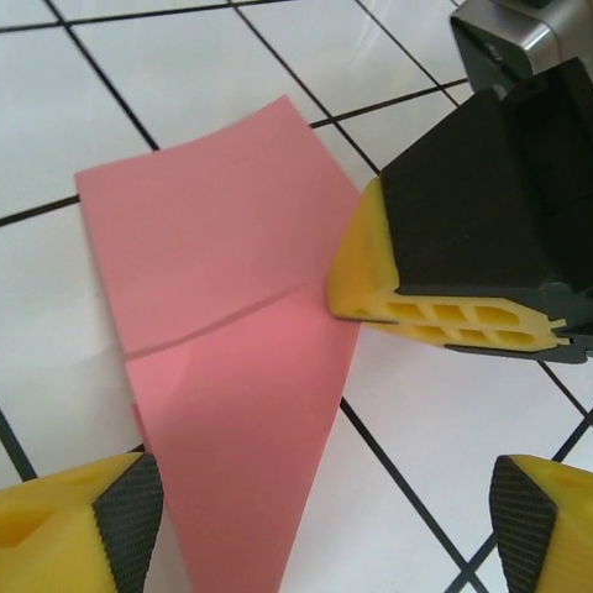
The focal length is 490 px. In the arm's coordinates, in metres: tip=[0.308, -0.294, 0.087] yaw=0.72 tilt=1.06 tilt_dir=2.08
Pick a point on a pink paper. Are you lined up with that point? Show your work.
Pink paper: pixel (222, 260)
Spot straight below the gripper: (241, 529)
Gap right in the image ≈ -0.017 m
Gap up in the image ≈ 0.100 m
Image right, in the arm's axes = (cos(yaw), sin(yaw)) = (cos(0.72), sin(0.72)) = (0.752, 0.659)
Image up, in the arm's axes = (-sin(yaw), cos(yaw)) = (-0.659, 0.752)
Move = gap right × image right + gap up × image up = -0.017 × (0.752, 0.659) + 0.100 × (-0.659, 0.752) = (-0.079, 0.064) m
New position = tip + move = (0.308, -0.294) + (-0.079, 0.064) = (0.229, -0.230) m
Length of the move = √((-0.079)² + 0.064²) = 0.102 m
Lined up (within 0.02 m)? 0.102 ≥ 0.02, so no
